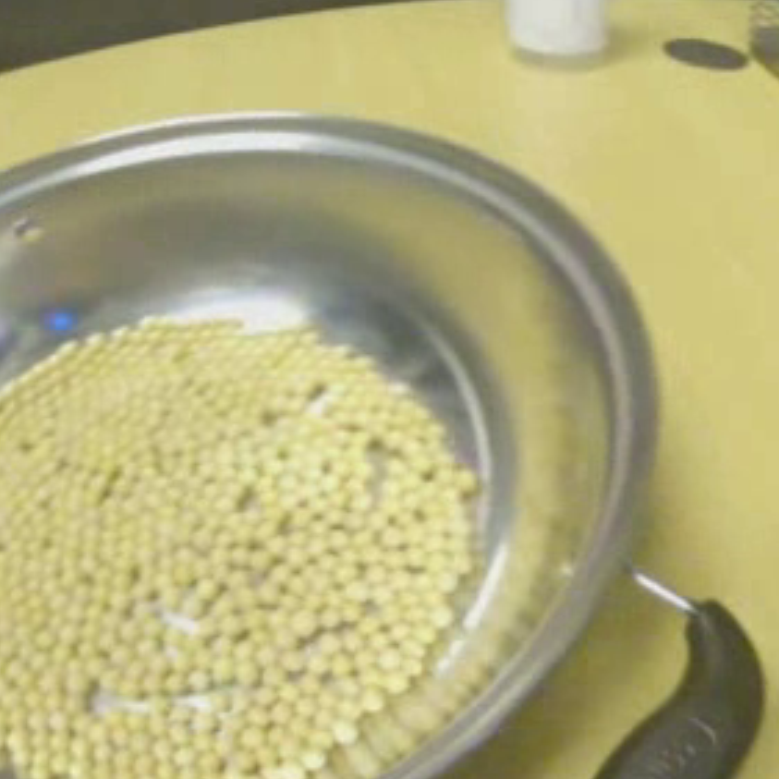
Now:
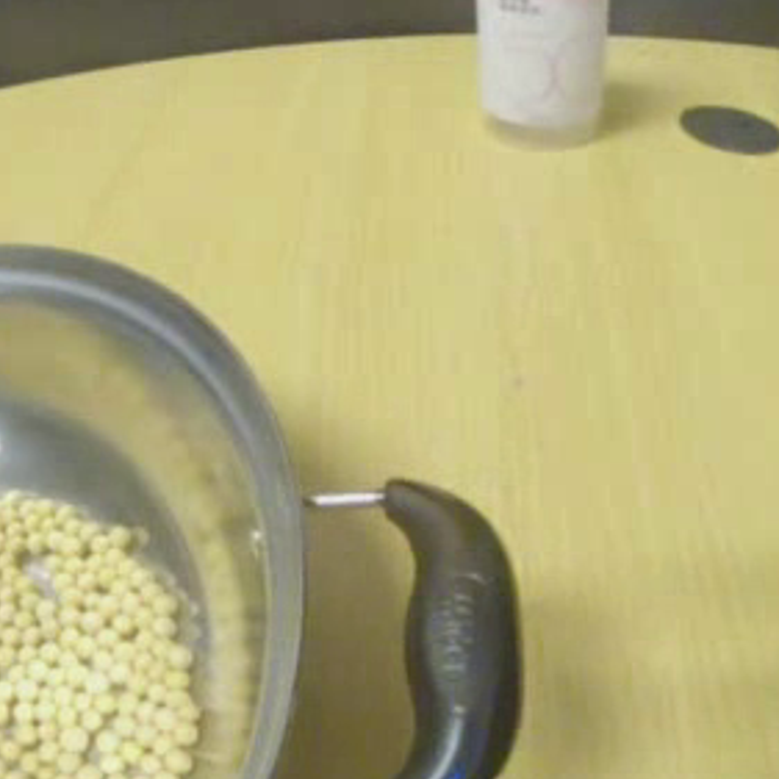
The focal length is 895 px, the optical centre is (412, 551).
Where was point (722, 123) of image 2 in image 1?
[696, 50]
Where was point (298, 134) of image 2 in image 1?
[356, 75]
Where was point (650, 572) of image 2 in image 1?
[773, 326]
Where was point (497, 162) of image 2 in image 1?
[528, 86]
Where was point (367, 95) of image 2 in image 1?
[400, 46]
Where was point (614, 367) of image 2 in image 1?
[690, 208]
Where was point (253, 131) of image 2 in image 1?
[315, 75]
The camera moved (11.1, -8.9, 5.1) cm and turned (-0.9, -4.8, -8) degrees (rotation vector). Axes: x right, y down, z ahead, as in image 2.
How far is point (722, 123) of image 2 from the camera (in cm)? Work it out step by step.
Match in image 1: (696, 50)
Lens distortion: too large to triangulate
Depth ≈ 40.7 cm
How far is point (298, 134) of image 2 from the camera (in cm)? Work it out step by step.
Match in image 1: (356, 75)
Lens distortion: too large to triangulate
Depth ≈ 41.5 cm
